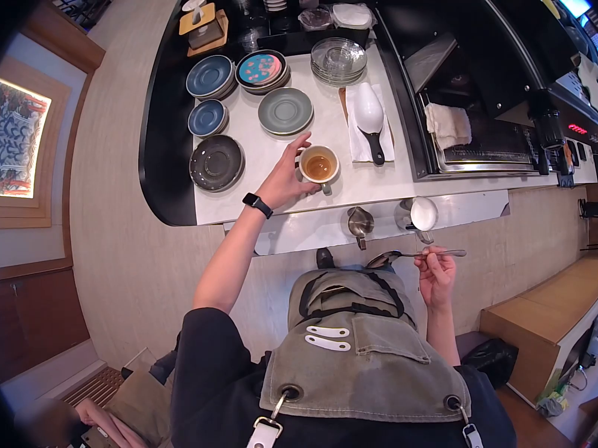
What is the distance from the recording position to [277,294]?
1.48 m

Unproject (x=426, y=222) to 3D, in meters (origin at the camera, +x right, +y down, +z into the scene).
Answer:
(0.325, -0.005, 0.524)

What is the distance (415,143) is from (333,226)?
30.6 cm

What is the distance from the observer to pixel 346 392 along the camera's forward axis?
185 mm

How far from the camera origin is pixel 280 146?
56.3 centimetres

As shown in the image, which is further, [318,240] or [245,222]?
[318,240]

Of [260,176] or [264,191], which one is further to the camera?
[260,176]

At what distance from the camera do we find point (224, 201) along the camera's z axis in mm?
575

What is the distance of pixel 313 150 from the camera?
52.1cm

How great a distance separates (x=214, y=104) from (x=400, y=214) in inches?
23.84

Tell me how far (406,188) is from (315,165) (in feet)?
0.79

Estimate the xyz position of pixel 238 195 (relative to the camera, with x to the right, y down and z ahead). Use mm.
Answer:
(-155, -73, 574)

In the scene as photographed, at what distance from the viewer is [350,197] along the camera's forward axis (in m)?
0.55

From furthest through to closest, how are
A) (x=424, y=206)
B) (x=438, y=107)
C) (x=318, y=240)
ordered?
(x=318, y=240), (x=424, y=206), (x=438, y=107)

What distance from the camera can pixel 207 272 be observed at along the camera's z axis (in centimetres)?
39.0

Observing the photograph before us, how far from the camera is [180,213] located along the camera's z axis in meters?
0.56

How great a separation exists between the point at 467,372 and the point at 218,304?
1.390ft

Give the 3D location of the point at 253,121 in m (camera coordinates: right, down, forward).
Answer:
(-0.125, -0.276, 0.566)

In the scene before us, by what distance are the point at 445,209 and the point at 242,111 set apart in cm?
66.6

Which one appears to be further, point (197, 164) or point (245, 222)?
point (197, 164)

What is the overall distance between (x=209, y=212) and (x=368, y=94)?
509 millimetres

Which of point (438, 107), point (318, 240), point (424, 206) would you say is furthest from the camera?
point (318, 240)

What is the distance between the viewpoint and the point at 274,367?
0.753 ft
